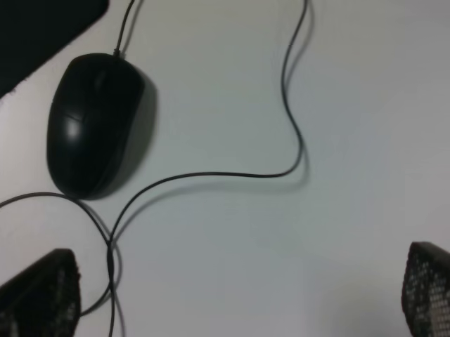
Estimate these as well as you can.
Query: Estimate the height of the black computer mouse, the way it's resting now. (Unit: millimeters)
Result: 39 millimetres
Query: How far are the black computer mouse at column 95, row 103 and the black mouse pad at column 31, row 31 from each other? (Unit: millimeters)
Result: 94 millimetres
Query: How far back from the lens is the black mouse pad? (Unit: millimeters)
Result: 349 millimetres
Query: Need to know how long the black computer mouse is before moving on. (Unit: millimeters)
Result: 111 millimetres
